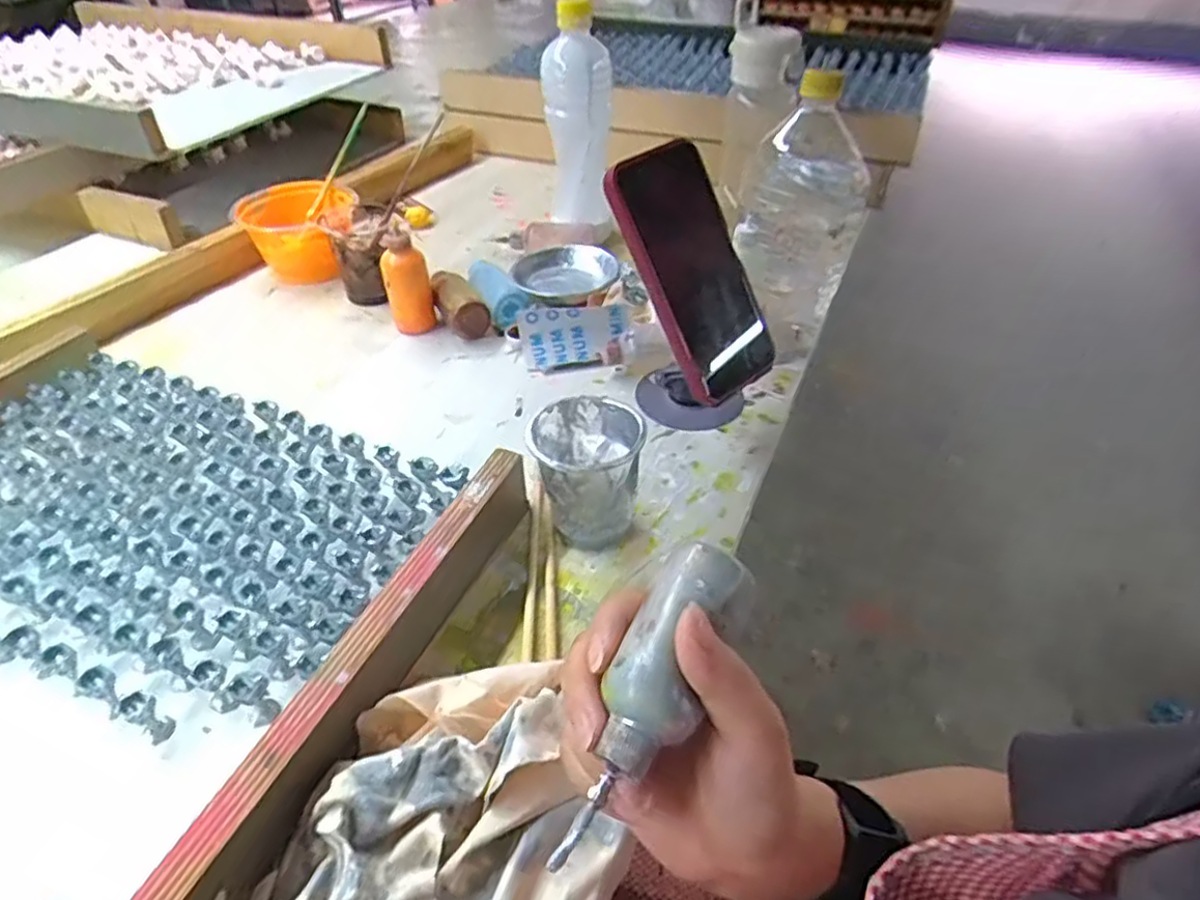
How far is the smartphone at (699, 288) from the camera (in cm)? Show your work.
Opposite edges: (642, 152), (739, 392)
Physical size parallel to the image plane: about 17.4 cm
Size in pixels = sqrt((739 - 642)^2 + (392 - 152)^2) = 259 px
Focal length: about 690 px
Distance = focal length * physical size / size in pixels = 690 * 17.4 / 259 = 46.4 cm
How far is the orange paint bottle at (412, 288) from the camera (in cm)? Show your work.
Opposite edges: (393, 228), (420, 335)
Physical size parallel to the image plane: about 9.5 cm
Size in pixels = sqrt((420 - 393)^2 + (335 - 228)^2) = 110 px
Distance = focal length * physical size / size in pixels = 690 * 9.5 / 110 = 59.6 cm
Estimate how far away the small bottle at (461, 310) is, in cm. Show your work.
Opposite edges: (435, 273), (482, 338)
Physical size parallel to the image plane: about 7.3 cm
Size in pixels = sqrt((482 - 435)^2 + (338 - 273)^2) = 80 px
Distance = focal length * physical size / size in pixels = 690 * 7.3 / 80 = 63.0 cm
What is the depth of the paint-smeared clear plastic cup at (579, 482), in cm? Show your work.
Opposite edges: (585, 394), (585, 550)
Physical size parallel to the image plane: about 9.3 cm
Size in pixels = 550 - 394 = 156 px
Distance = focal length * physical size / size in pixels = 690 * 9.3 / 156 = 41.1 cm
